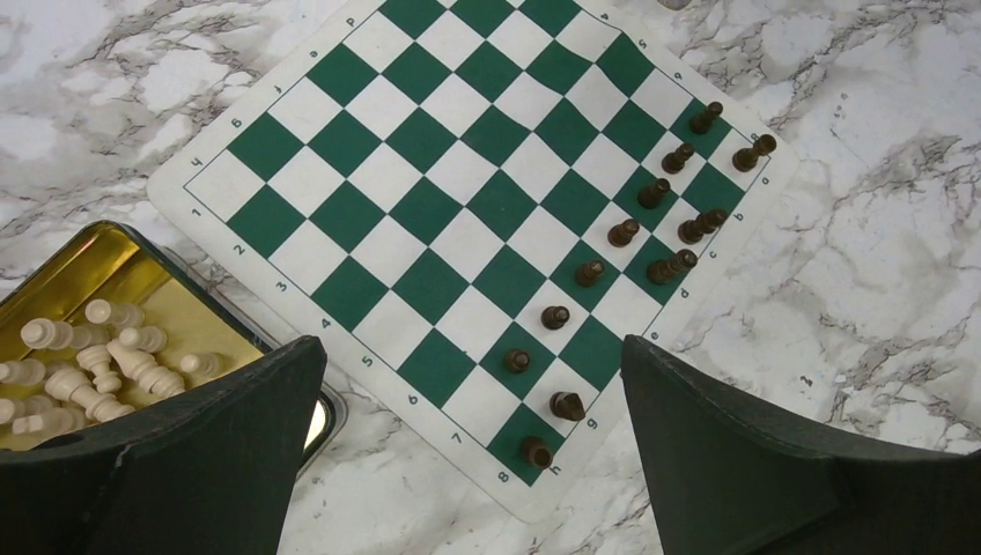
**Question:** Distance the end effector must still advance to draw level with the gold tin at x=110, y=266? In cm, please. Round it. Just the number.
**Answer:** 12

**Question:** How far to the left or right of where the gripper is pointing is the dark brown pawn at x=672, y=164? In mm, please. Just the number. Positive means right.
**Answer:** 136

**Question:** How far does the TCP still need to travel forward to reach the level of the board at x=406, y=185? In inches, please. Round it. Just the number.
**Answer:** 7

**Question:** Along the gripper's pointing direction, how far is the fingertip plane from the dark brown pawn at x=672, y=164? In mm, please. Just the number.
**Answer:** 212

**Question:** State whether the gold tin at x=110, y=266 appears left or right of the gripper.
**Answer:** left

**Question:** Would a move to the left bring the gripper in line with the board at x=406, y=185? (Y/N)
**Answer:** Y

